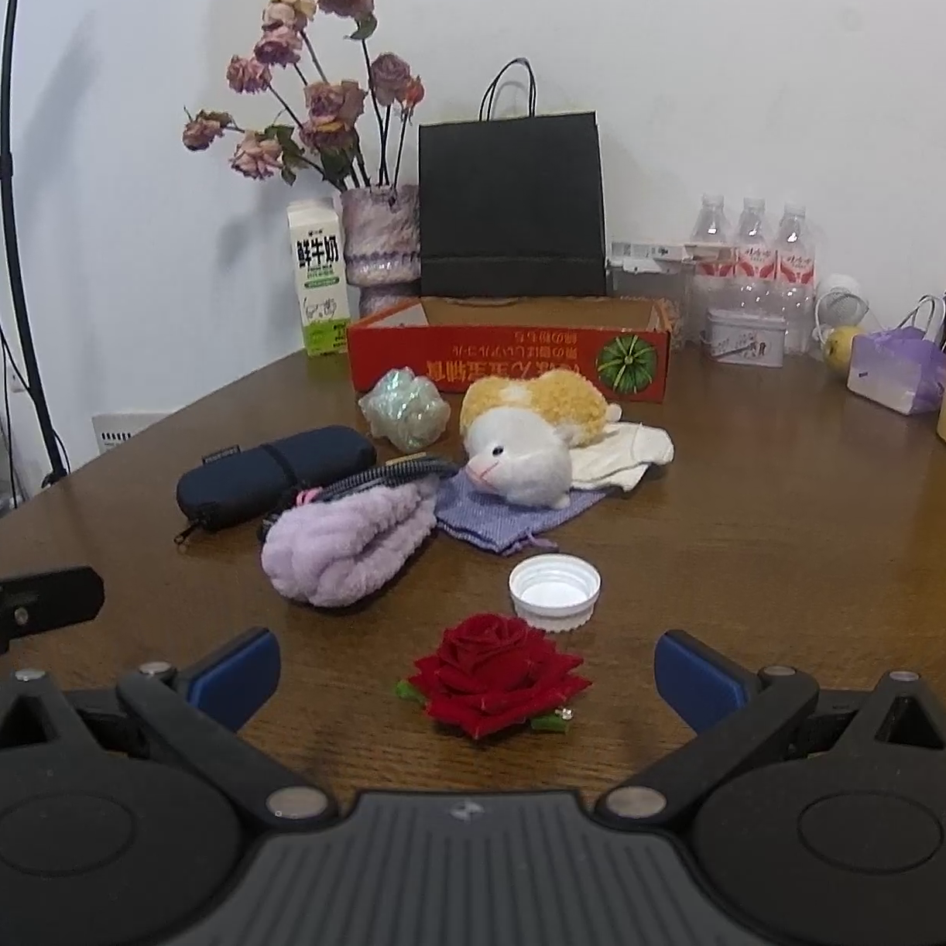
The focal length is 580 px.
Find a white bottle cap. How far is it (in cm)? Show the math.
Position in the image: (555, 588)
Opposite edges: (509, 592), (601, 592)
Size in pixels = 601 - 509 = 92 px
True size ≈ 4.0 cm
Depth = focal length · true size / size in pixels = 580 · 4.0 / 92 = 25.2 cm
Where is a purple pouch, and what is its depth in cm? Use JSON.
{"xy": [507, 509], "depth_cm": 33.9}
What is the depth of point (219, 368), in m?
1.068
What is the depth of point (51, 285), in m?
1.104
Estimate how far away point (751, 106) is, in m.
0.612
